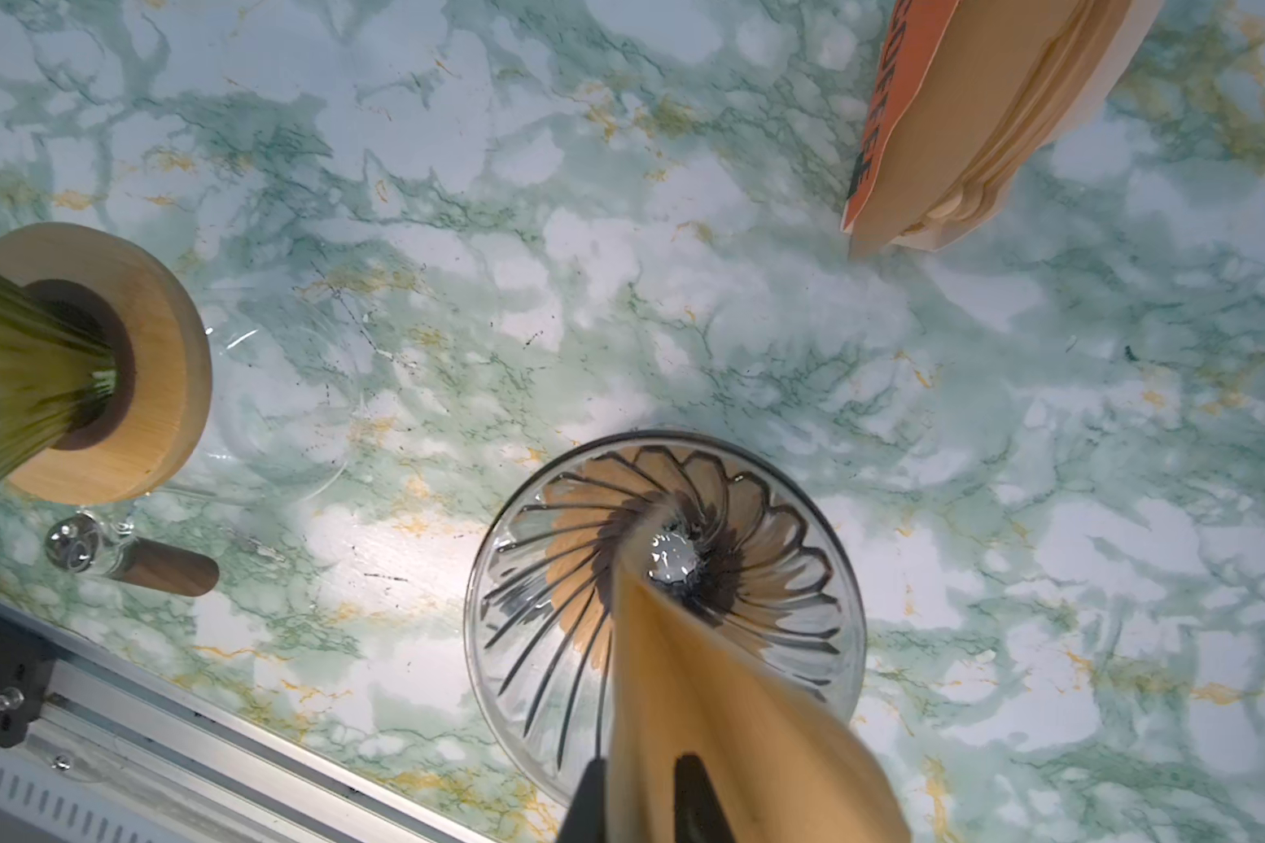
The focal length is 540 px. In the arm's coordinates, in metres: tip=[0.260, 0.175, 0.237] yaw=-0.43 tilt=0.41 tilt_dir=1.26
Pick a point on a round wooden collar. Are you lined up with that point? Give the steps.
Round wooden collar: at (116, 459)
Where the gripper would land: (636, 785)
Offset right in the picture ≈ -0.206 m
Offset up in the picture ≈ 0.049 m
Picture right, in the arm's axes = (cos(yaw), sin(yaw)) = (cos(-0.43), sin(-0.43)) = (0.909, -0.417)
Picture up, in the arm's axes = (-sin(yaw), cos(yaw)) = (0.417, 0.909)
Move = offset right · picture right + offset up · picture up = -0.206 · (0.909, -0.417) + 0.049 · (0.417, 0.909) = (-0.167, 0.130) m
Goal = tip + move = (0.260, 0.175) + (-0.167, 0.130) = (0.093, 0.305) m
Distance to move = √((-0.167)² + 0.130²) = 0.212 m
Lined up (within 0.02 m)? 0.212 ≥ 0.02, so no
